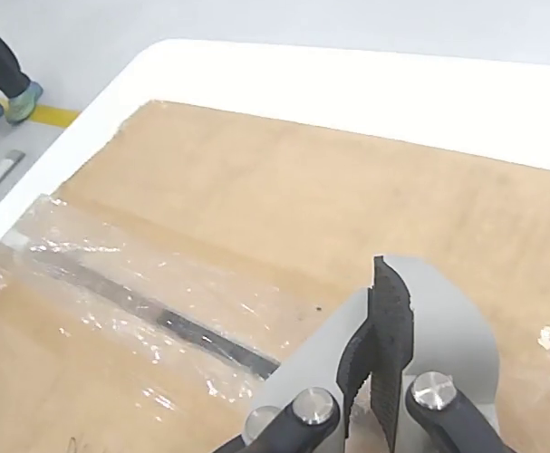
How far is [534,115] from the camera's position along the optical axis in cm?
37.9

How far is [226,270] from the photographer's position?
194 mm

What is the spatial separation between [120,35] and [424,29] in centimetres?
156.1

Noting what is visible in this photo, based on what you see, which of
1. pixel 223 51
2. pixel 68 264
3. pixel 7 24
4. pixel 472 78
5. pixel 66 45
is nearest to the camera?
pixel 68 264

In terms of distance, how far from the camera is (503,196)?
160mm

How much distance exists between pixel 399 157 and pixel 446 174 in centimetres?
2.5

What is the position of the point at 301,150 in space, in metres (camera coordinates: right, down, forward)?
(0.012, -0.037, 0.226)

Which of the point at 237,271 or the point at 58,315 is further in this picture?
the point at 58,315

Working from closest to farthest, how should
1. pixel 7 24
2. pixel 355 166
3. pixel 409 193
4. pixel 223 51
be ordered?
pixel 409 193 < pixel 355 166 < pixel 223 51 < pixel 7 24

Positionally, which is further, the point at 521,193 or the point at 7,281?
the point at 7,281

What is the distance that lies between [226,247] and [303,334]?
65mm

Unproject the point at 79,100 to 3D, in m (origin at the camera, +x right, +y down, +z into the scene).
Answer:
(-0.843, -0.540, 2.209)

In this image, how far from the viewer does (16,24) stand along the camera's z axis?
317.8 cm

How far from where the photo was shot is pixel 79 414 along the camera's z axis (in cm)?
18.1

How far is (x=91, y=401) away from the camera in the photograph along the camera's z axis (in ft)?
0.598

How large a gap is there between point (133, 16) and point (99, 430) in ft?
8.808

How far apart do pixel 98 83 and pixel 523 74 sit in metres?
2.133

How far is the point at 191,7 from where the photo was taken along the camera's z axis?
233.3 cm

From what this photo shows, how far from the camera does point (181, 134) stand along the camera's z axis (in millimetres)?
278

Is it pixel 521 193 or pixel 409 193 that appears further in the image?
pixel 409 193

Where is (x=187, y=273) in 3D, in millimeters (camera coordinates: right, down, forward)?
(-38, 21, 202)

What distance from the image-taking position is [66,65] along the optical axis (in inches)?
97.76

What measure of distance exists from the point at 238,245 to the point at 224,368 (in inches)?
2.30
